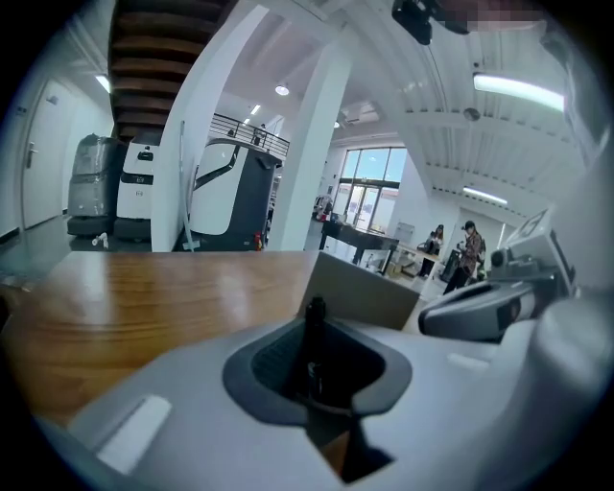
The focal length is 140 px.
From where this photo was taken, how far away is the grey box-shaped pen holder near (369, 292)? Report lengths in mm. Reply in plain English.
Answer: The grey box-shaped pen holder near (369, 292) lies at roughly 95 mm from the camera.
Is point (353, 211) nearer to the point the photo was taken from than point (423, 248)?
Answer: nope
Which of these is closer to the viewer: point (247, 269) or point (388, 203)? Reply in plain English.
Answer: Of point (247, 269) and point (388, 203), the one in front from the camera's view is point (247, 269).
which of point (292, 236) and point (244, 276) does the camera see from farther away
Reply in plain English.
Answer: From the camera's viewpoint, the farther of point (292, 236) and point (244, 276) is point (292, 236).
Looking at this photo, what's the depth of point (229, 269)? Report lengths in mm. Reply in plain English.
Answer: The camera sees point (229, 269) at a depth of 338 mm.
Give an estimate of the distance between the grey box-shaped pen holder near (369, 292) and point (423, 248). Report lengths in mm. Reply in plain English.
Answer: The real-world distance between the grey box-shaped pen holder near (369, 292) and point (423, 248) is approximately 3246 mm.
